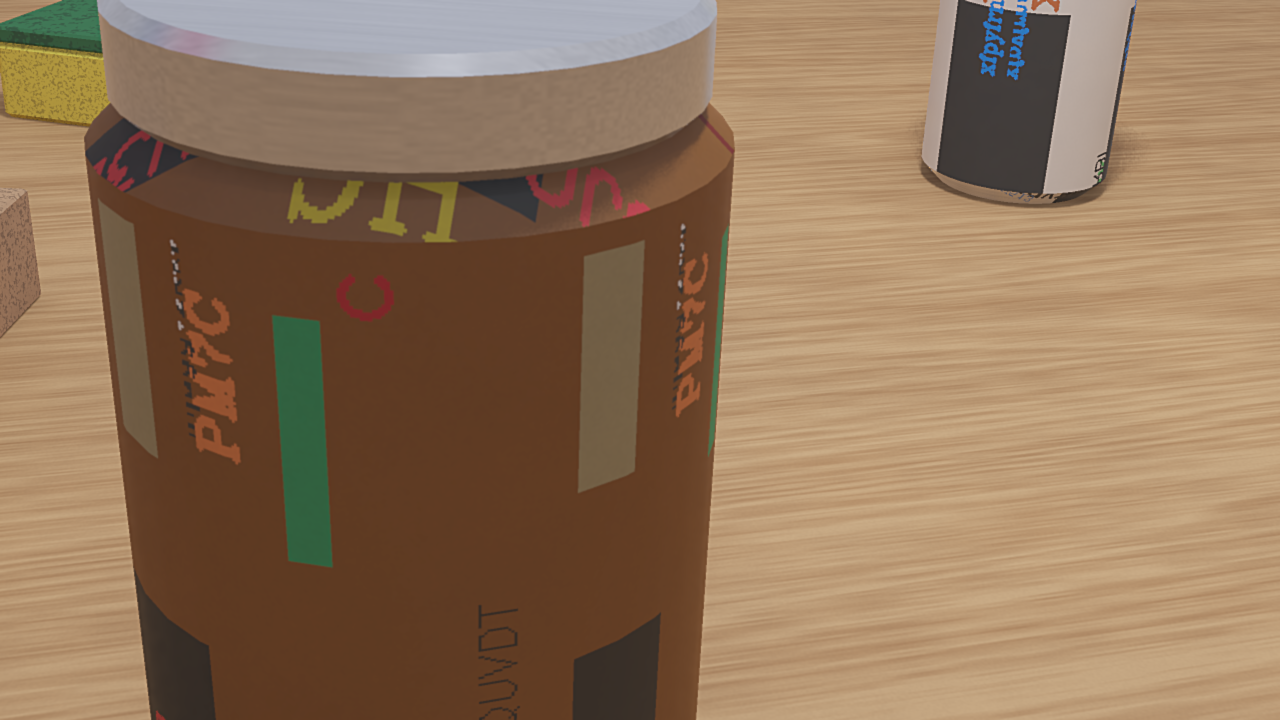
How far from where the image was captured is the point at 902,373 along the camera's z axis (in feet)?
1.407

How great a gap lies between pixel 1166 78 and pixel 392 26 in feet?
1.979

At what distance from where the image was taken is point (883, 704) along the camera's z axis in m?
0.299

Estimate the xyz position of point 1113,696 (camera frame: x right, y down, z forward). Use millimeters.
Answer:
(91, 64, 304)

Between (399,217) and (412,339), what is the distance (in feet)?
0.047

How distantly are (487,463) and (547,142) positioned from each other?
4.0 centimetres

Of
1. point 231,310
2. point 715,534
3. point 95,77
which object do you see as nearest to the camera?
point 231,310

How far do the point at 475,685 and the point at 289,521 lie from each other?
33mm

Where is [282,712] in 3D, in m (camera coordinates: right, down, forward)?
(-0.047, 0.046, 0.208)

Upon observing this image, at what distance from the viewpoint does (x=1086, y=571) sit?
0.343m

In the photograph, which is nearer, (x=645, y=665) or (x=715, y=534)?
(x=645, y=665)

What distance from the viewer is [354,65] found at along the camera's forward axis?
0.568 ft

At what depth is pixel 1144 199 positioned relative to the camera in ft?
1.857

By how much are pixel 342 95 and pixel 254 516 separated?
0.182ft

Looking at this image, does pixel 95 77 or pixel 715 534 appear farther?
pixel 95 77

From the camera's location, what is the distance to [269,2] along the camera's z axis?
193mm

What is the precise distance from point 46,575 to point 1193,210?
40.4cm

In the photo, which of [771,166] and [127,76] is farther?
[771,166]

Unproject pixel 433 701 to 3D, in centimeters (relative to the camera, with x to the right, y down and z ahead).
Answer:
(-2.7, 4.4, 20.5)

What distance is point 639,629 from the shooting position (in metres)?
0.218

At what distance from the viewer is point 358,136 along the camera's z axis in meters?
0.176

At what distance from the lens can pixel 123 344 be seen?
20.2 centimetres

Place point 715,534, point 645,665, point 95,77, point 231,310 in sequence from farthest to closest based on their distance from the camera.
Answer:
point 95,77 → point 715,534 → point 645,665 → point 231,310
